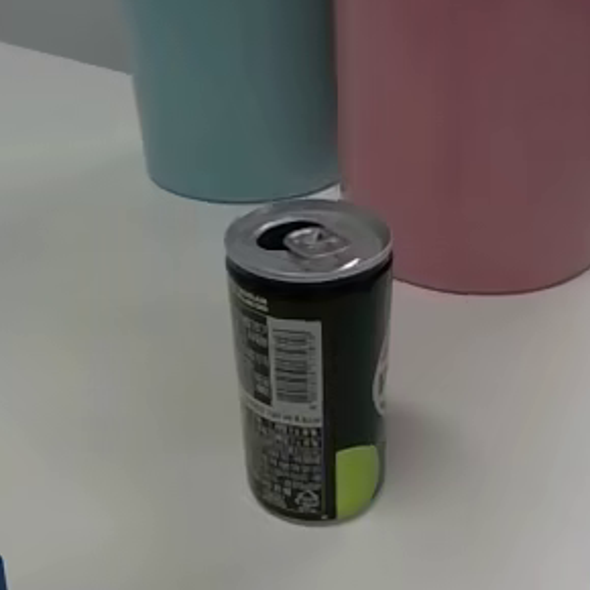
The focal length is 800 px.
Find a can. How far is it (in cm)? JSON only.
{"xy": [310, 306], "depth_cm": 23.2}
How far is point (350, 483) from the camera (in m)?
0.276
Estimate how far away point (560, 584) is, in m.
0.261
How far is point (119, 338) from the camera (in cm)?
38.8
